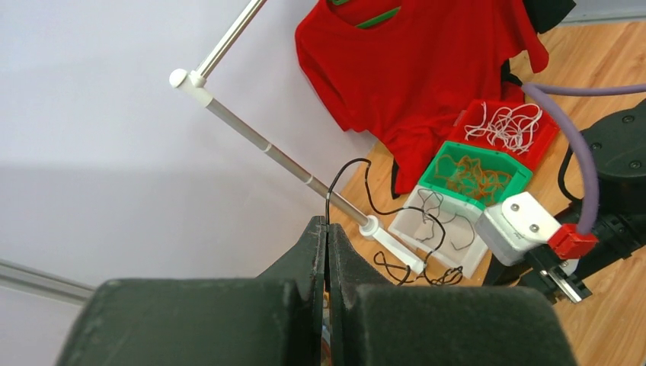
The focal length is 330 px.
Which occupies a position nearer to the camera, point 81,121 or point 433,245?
point 81,121

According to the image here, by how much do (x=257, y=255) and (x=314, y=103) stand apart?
0.430 metres

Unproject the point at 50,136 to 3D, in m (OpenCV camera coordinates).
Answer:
(-0.486, -0.086, 0.568)

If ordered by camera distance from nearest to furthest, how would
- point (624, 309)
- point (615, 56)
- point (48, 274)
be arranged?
point (624, 309) < point (48, 274) < point (615, 56)

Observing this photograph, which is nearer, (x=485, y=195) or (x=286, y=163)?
(x=286, y=163)

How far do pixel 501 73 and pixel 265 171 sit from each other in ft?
1.909

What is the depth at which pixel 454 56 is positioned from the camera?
2.295 feet

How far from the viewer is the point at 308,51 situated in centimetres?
74.2

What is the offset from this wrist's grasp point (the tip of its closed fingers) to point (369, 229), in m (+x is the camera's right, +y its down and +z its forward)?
(0.098, 0.087, 0.651)

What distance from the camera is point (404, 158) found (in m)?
0.839

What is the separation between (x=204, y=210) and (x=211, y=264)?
5.80 inches

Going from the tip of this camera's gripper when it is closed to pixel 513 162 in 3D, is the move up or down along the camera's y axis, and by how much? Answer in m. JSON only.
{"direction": "up", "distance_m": 0.064}

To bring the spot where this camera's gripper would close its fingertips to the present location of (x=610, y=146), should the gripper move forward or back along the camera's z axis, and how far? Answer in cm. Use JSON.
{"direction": "forward", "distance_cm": 8.0}

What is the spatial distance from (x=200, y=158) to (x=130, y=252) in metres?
0.249

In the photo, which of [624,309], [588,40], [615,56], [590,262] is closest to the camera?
[590,262]

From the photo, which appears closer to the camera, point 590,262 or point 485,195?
point 590,262

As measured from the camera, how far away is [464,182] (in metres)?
0.717

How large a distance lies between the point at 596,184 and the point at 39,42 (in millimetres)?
751

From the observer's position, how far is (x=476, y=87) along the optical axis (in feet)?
2.402

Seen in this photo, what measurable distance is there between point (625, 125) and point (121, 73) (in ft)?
2.351

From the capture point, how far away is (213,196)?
76.7 centimetres

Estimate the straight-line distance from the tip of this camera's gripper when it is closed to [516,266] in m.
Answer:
0.230

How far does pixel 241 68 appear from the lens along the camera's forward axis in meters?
0.714

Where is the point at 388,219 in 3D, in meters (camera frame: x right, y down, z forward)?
(0.147, 0.084, 0.820)

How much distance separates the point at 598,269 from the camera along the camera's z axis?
27.6 centimetres

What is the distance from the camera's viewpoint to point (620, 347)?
1.502 feet

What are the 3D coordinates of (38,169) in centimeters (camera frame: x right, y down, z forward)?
(-51.1, -2.9, 57.2)
